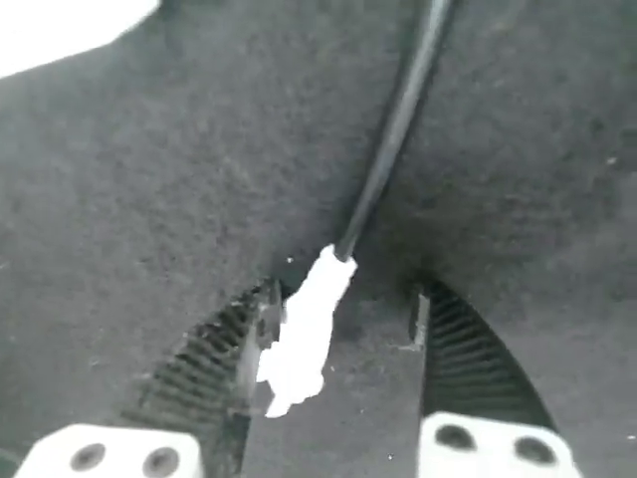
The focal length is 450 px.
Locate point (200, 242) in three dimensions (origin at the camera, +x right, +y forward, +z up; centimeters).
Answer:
(-2.8, 11.2, -0.3)

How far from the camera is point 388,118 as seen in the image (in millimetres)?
88

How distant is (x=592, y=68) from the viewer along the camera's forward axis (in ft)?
0.262

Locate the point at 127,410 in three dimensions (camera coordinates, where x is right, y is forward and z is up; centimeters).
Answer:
(-3.4, 8.3, -3.3)

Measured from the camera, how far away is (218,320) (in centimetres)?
10.7

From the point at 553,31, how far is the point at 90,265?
0.117 meters

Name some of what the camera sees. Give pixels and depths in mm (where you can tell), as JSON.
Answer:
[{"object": "white two-prong plug", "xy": [300, 334], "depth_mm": 125}, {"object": "black cord", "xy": [398, 119]}]

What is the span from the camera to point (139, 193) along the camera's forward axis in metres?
0.104

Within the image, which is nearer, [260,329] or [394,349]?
[260,329]

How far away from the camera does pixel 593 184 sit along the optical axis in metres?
0.095

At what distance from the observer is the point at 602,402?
148 mm

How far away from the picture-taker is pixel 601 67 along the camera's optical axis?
80 mm

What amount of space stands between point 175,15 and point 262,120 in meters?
0.024

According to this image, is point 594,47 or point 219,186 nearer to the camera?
point 594,47

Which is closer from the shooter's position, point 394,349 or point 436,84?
point 436,84

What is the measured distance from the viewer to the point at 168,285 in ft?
0.405

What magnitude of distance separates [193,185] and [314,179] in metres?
0.027

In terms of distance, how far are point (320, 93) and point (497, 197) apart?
0.045m
